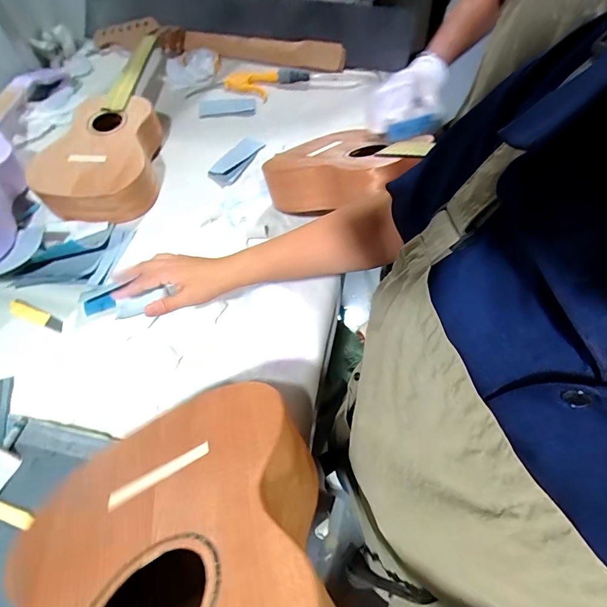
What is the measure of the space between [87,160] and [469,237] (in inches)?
26.74

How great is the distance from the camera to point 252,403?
0.350 metres

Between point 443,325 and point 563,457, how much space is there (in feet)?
0.265

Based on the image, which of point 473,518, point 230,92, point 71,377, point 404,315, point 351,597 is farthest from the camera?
point 351,597

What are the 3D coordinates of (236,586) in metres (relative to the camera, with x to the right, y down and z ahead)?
(-0.034, 0.144, 0.193)

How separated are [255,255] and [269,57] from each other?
0.595 meters

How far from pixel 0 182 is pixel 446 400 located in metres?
0.799

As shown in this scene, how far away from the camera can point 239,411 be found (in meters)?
0.347

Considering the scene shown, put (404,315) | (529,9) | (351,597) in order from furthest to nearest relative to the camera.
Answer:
(351,597)
(529,9)
(404,315)

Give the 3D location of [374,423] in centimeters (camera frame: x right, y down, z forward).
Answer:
(5.2, 8.8, 27.7)

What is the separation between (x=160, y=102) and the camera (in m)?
0.826

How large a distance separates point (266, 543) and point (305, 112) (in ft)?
2.684

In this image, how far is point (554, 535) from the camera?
15.1cm

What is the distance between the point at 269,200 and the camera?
0.707 metres

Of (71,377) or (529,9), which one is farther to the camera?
(71,377)

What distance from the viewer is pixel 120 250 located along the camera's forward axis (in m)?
0.653

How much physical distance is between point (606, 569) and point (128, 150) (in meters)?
0.792

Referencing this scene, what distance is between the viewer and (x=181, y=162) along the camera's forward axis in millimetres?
751

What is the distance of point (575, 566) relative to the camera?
0.145 meters

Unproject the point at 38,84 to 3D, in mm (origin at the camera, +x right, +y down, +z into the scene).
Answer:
(-589, -487, 840)

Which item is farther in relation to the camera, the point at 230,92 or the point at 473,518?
the point at 230,92

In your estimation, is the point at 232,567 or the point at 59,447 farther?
the point at 59,447

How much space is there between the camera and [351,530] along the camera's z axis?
106.7cm
